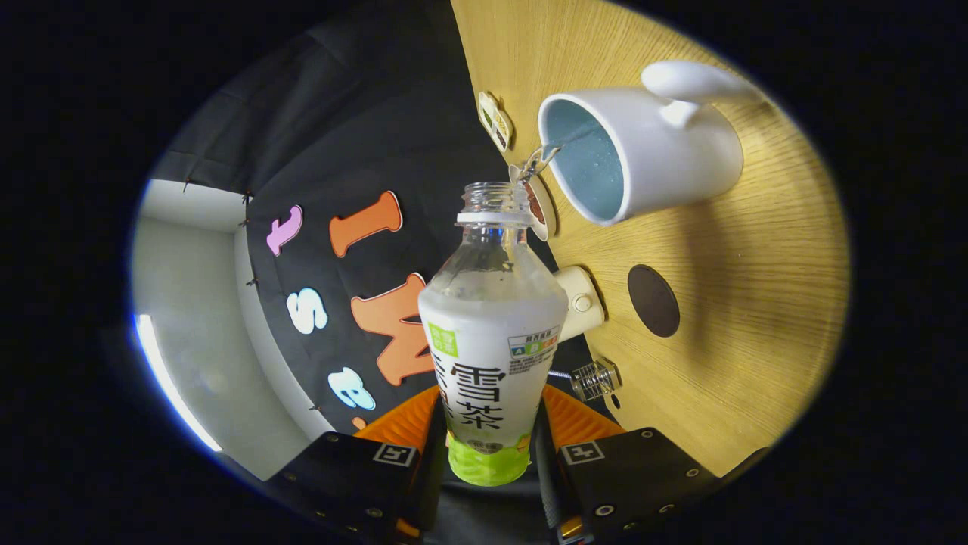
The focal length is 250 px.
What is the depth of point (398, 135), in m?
0.669
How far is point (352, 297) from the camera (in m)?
0.713
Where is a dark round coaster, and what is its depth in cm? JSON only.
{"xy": [650, 292], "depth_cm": 22.5}
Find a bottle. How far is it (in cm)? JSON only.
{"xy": [492, 303], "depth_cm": 7.7}
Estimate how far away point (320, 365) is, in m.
0.767
